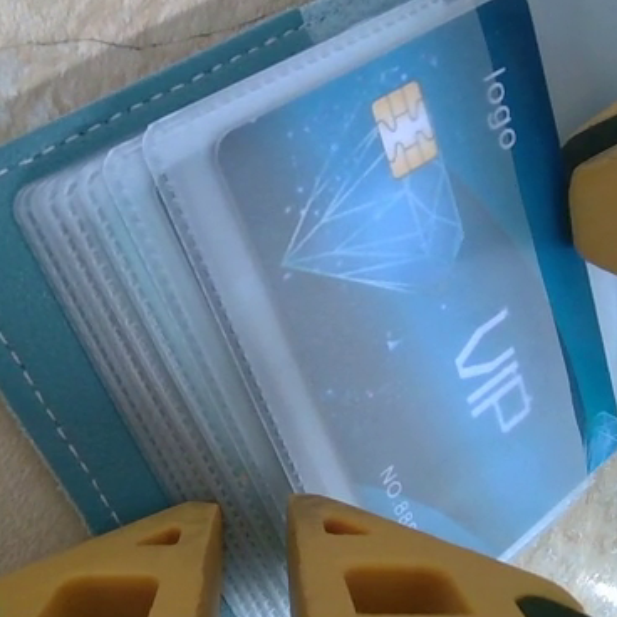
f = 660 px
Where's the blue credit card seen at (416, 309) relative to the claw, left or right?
Right.
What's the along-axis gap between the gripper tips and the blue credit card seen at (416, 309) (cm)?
Roughly 1.7 cm.
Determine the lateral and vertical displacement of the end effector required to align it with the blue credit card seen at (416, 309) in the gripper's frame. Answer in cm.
2.5 cm right, 2.7 cm up.
